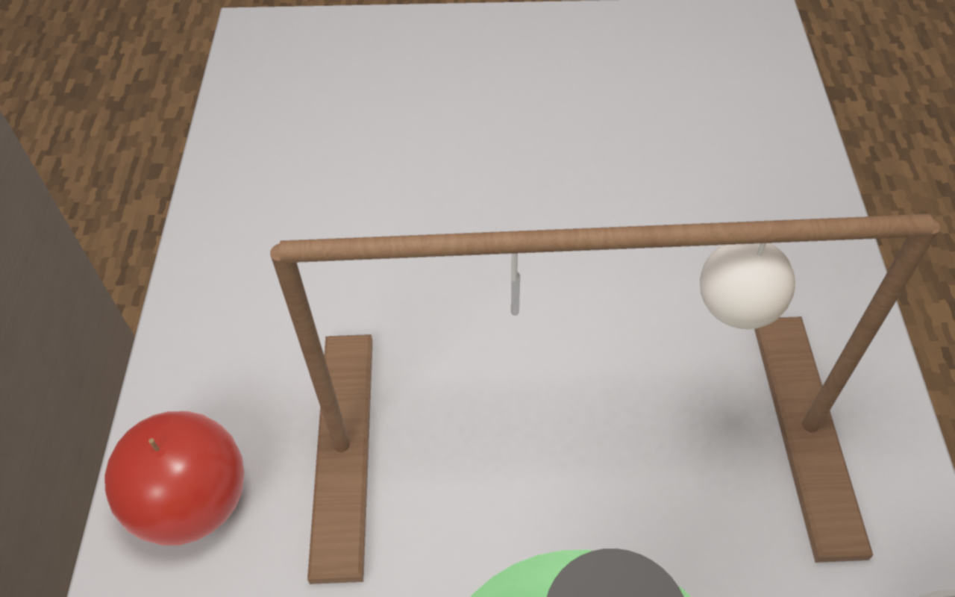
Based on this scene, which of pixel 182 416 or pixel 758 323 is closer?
pixel 758 323

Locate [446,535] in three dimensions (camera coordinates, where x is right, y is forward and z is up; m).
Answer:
(-0.018, 0.519, -0.136)

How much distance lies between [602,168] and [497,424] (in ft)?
0.762

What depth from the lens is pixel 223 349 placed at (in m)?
0.597

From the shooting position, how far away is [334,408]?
0.498 metres

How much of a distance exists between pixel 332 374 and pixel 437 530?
0.120 m

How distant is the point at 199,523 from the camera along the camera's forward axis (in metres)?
0.483

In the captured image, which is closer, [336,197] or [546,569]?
[546,569]

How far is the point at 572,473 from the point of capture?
0.540 m

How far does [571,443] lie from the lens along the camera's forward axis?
551mm

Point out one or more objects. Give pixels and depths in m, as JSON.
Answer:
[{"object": "ball", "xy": [747, 285], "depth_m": 0.402}]

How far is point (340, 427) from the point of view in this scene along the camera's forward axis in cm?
51.6

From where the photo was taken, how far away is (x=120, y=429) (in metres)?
0.563

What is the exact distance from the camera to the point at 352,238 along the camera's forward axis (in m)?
0.390

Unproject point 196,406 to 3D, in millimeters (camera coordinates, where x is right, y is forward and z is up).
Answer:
(-178, 572, -68)

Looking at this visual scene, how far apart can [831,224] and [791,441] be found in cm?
19.2

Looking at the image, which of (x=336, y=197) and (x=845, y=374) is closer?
(x=845, y=374)

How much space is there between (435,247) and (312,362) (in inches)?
4.29
